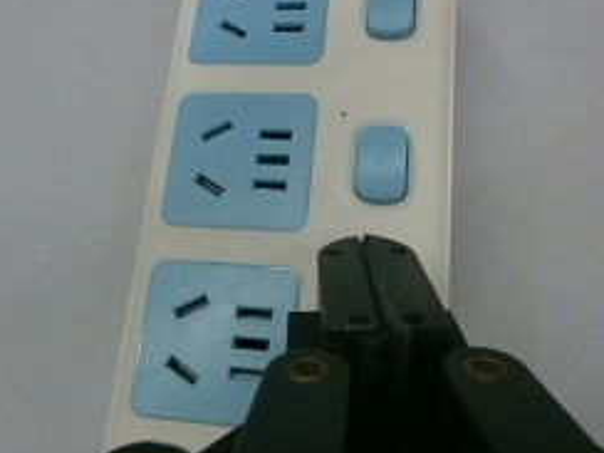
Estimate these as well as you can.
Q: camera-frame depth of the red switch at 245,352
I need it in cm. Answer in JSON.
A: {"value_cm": null}
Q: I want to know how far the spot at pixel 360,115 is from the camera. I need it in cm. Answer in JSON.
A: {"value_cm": 12.6}
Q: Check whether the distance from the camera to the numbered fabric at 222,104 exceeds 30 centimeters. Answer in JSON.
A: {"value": null}
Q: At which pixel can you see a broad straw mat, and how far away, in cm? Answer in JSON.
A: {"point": null, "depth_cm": null}
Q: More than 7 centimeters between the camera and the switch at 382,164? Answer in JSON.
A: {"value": true}
